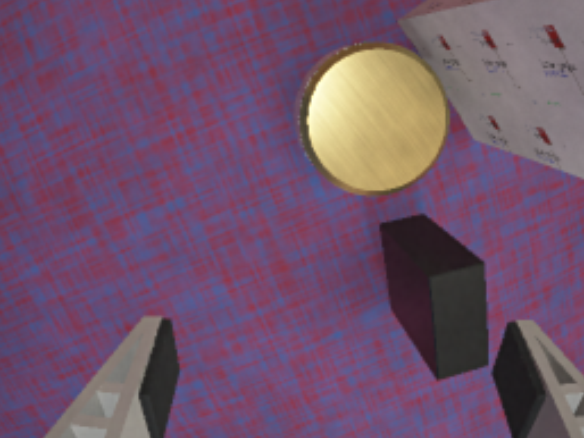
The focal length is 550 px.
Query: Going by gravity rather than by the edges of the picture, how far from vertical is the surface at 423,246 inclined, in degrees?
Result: 0°
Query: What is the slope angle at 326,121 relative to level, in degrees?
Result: 0°
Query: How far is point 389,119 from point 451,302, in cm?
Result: 10.2 cm
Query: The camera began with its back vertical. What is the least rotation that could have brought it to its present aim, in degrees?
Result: 73°
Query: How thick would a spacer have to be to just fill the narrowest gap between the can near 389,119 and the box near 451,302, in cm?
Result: 2.6 cm
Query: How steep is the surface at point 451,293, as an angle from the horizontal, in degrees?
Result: 0°
